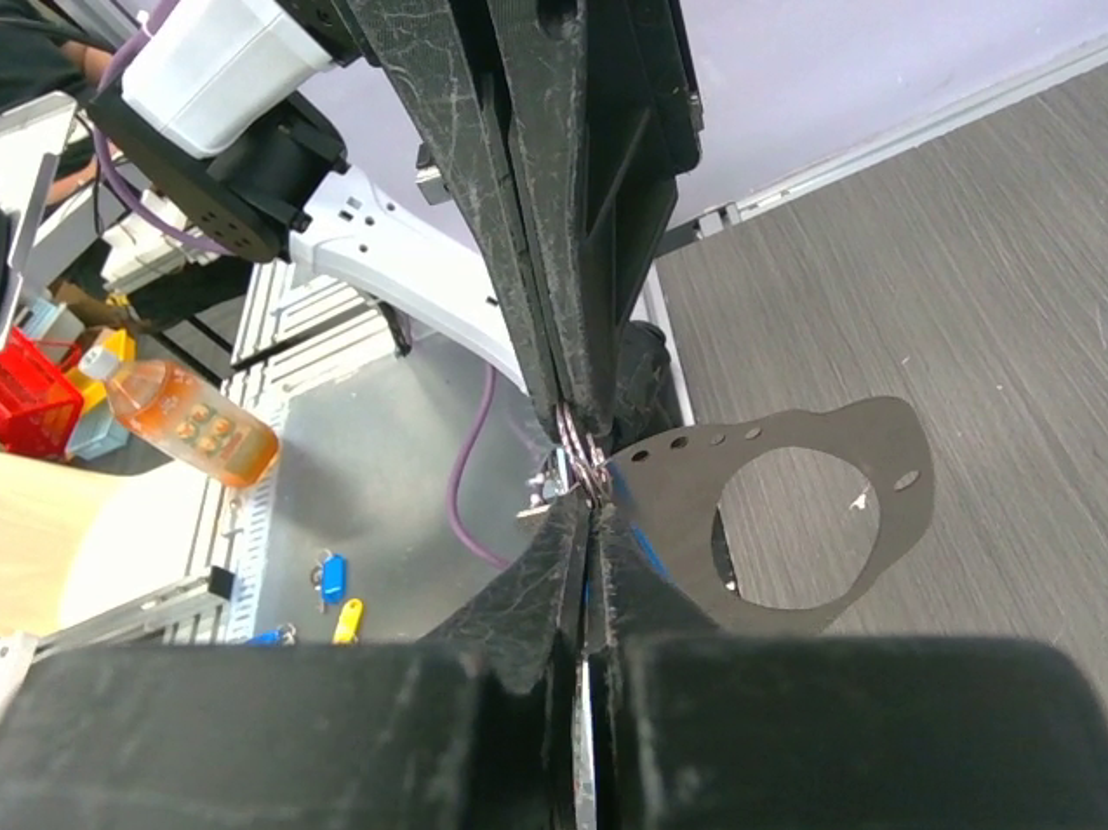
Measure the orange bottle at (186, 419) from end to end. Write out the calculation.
Real size ≈ 20.1 cm
Endpoints: (87, 353), (265, 472)
Size in the image = √((265 - 87)² + (472 - 353)²) = 214 px
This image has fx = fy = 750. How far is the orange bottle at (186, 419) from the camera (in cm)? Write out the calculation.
Depth = focal length × real size / size in the image = 750 × 20.1 / 214 = 70.4 cm
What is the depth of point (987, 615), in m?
0.456
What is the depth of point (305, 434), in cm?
83.9
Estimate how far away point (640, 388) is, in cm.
51.3
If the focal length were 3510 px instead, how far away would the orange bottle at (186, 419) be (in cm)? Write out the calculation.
Depth = focal length × real size / size in the image = 3510 × 20.1 / 214 = 329.7 cm
